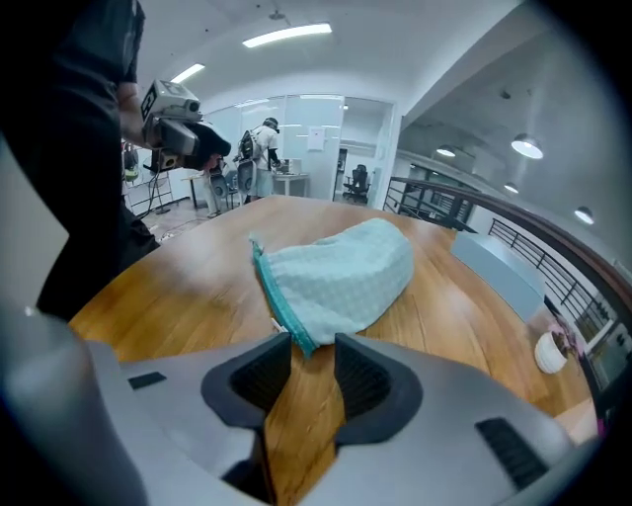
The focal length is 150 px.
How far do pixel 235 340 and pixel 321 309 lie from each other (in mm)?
81

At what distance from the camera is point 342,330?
0.119 metres

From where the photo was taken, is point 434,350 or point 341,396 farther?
point 434,350

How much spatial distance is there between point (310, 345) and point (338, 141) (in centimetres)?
304.9

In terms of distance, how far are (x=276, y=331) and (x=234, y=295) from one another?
0.067 m

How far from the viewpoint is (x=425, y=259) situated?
0.847ft

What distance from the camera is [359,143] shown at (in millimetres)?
3950

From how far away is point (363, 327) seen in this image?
128 mm

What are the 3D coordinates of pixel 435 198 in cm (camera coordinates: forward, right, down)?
(466.9, 467.1, -238.9)

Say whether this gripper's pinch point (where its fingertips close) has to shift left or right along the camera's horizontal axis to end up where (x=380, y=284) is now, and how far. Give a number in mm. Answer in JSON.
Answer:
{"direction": "right", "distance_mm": 73}

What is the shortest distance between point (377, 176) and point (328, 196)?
3.910 ft

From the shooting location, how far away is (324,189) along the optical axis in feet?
9.072

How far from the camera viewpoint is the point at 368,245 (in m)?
0.181

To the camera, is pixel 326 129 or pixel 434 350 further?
pixel 326 129

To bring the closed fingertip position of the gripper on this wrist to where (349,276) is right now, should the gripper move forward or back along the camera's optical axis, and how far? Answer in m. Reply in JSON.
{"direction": "forward", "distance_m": 0.037}

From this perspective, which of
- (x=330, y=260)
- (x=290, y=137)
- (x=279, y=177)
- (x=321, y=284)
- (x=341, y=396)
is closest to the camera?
(x=341, y=396)

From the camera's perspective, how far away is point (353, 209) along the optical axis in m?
0.505

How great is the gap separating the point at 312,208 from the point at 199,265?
366 mm

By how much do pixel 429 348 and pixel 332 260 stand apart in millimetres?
142

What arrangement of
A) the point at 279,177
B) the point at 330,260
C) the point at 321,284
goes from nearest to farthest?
the point at 321,284
the point at 330,260
the point at 279,177

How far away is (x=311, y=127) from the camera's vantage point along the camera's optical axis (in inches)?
85.66

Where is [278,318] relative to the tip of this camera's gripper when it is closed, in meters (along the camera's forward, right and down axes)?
(0.022, -0.027, 0.001)

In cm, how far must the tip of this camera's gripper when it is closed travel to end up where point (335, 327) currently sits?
2.6

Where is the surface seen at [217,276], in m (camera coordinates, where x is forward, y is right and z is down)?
(0.174, -0.128, 0.022)

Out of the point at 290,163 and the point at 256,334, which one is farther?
the point at 290,163

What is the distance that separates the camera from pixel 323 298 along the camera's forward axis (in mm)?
136

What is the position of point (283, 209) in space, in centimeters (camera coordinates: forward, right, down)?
(43.4, -9.8, -15.3)
